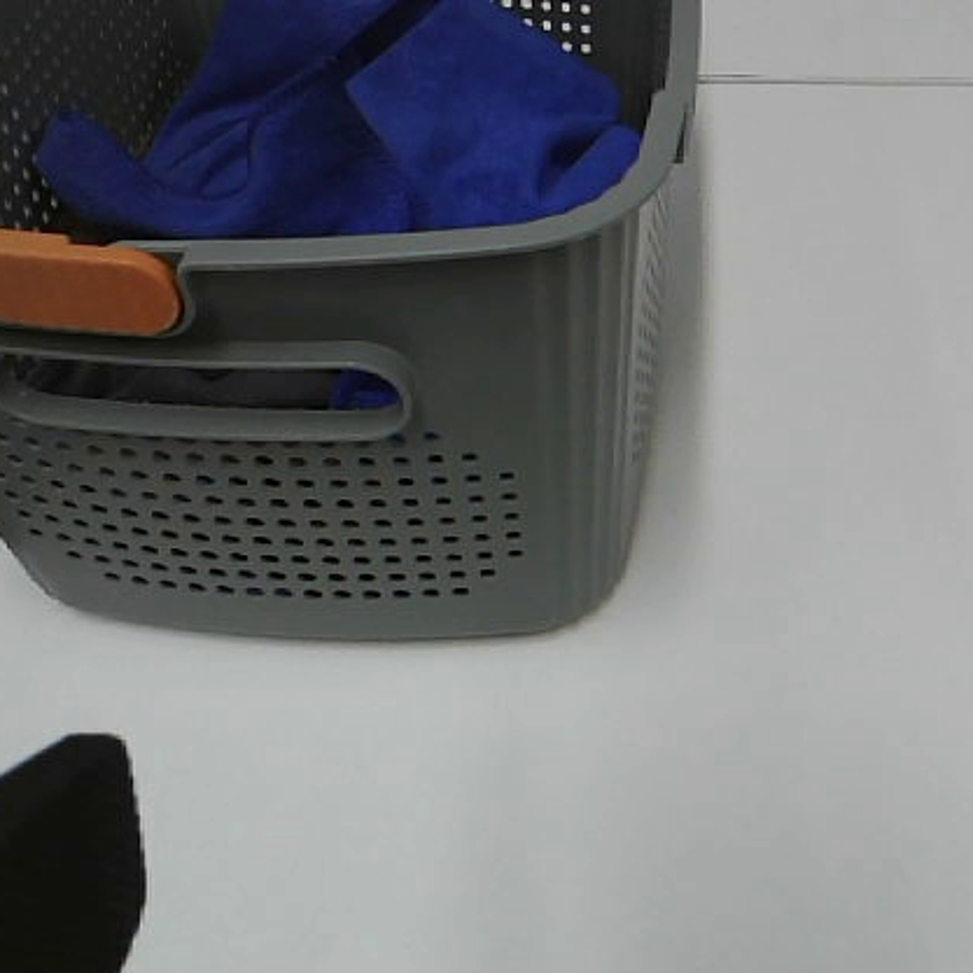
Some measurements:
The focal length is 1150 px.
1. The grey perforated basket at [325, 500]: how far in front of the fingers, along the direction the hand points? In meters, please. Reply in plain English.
The forward offset of the grey perforated basket at [325, 500] from the gripper's fingertips along the gripper's pointing direction is 0.233 m.
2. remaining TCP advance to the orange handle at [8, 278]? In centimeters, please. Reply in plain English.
To be level with the orange handle at [8, 278], the gripper must still advance 18.3 cm.
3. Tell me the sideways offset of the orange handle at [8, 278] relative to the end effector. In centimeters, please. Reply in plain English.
The arm's lateral step to align the jaws with the orange handle at [8, 278] is 14.0 cm to the left.
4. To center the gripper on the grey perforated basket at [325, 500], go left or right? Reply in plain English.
The lateral correction needed for the grey perforated basket at [325, 500] is to the left.
